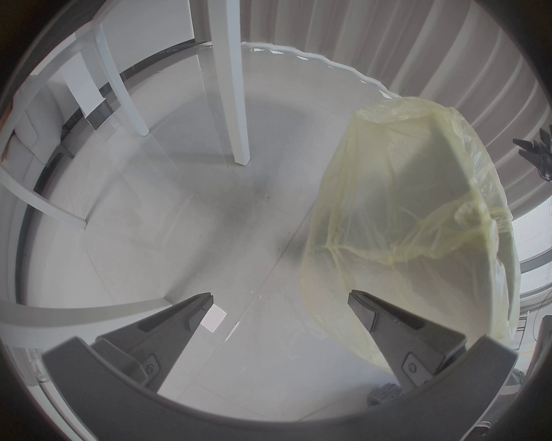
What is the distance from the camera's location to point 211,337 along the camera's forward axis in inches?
9.49

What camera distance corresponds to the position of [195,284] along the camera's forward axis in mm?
285

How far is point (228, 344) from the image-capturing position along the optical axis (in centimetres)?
23.9

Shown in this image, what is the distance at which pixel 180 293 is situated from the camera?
0.900 ft

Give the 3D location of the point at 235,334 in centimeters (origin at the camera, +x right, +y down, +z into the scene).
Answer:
(-8.1, 22.6, 25.1)

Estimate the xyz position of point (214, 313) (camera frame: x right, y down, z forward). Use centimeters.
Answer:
(-12.6, 19.0, 26.4)

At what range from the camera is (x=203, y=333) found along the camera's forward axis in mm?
243

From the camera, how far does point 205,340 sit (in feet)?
0.774

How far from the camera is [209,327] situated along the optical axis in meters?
0.251

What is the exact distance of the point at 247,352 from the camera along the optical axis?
0.776ft

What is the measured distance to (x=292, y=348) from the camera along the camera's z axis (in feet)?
0.811
